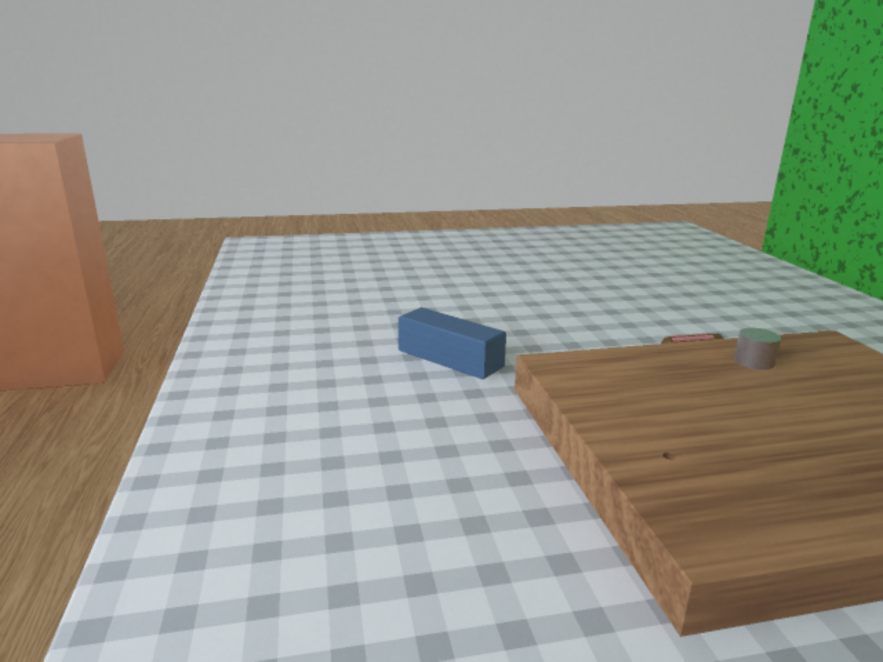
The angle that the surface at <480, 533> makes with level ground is 0 degrees.
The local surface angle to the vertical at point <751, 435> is 90 degrees.
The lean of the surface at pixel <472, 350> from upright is 0 degrees.
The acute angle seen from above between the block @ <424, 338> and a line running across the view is 38 degrees.
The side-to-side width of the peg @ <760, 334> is 21 millimetres.
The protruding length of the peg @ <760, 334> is 17 millimetres.
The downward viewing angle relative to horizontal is 23 degrees.
